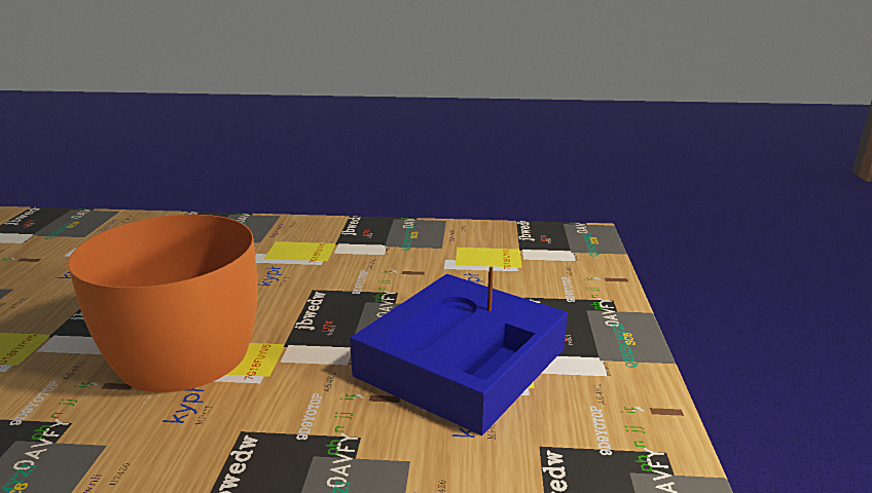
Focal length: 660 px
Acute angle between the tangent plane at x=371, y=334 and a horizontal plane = 0 deg
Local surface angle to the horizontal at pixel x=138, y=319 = 88 deg
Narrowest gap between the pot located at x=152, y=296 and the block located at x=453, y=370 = 10 cm
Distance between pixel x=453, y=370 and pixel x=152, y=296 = 25 cm
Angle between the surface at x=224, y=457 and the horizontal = 0 deg
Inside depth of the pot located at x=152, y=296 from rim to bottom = 11 cm
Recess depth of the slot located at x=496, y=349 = 3 cm
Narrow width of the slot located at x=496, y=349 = 3 cm
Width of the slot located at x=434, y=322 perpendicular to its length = 4 cm
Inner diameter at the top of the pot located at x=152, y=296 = 15 cm
